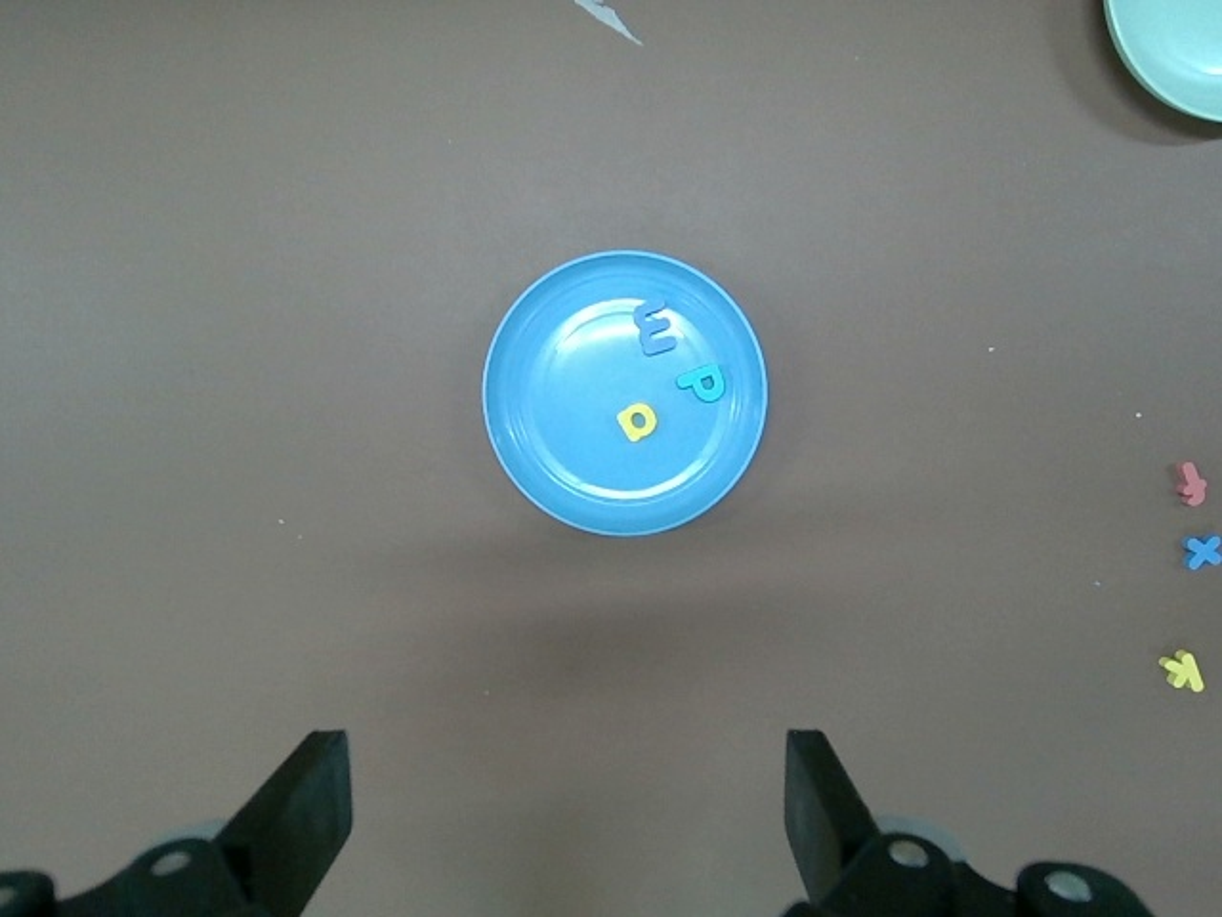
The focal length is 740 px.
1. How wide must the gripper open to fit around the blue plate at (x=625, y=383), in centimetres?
19.5
